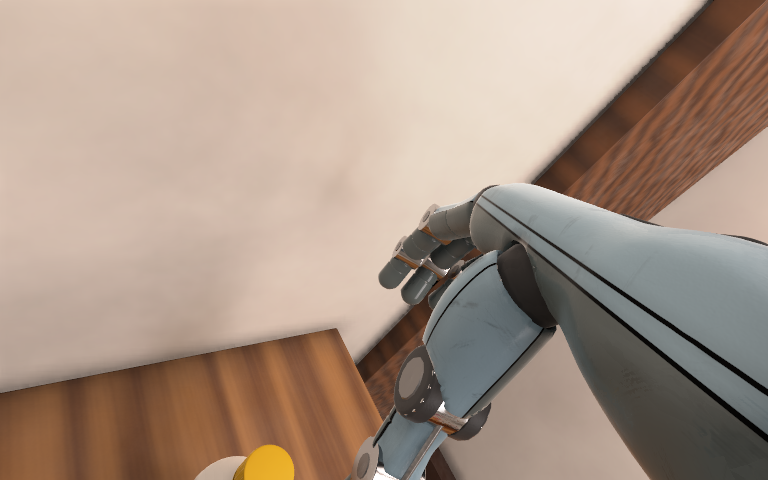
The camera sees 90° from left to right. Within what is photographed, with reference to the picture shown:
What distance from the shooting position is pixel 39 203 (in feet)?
0.725

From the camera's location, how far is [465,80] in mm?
317

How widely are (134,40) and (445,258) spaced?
7.76 inches

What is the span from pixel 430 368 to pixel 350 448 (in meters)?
0.414

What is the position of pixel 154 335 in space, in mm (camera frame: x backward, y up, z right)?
(-373, -93, -224)

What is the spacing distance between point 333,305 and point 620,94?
1.480 feet

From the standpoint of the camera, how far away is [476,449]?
131.5 centimetres

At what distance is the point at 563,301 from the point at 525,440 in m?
1.335

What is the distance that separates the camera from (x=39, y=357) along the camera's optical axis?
317mm

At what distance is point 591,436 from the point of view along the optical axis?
1066mm

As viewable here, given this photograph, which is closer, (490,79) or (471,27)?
(471,27)

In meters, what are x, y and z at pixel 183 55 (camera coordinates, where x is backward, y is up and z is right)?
(-0.200, 0.096, -0.105)

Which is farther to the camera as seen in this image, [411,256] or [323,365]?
[323,365]

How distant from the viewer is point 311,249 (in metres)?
0.394

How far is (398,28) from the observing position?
0.250 m

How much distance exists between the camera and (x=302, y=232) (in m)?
0.365

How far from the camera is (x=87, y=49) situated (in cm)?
17.8

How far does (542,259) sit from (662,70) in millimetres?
477

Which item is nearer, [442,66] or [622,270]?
[622,270]

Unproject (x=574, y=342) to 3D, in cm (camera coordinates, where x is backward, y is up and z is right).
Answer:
(-7.5, -2.0, 3.7)

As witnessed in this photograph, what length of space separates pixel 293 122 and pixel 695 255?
247 millimetres

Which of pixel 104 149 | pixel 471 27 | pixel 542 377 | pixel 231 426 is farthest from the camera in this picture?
pixel 542 377

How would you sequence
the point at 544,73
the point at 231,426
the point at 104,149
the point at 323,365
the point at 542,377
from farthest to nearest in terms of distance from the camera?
the point at 542,377
the point at 323,365
the point at 231,426
the point at 544,73
the point at 104,149
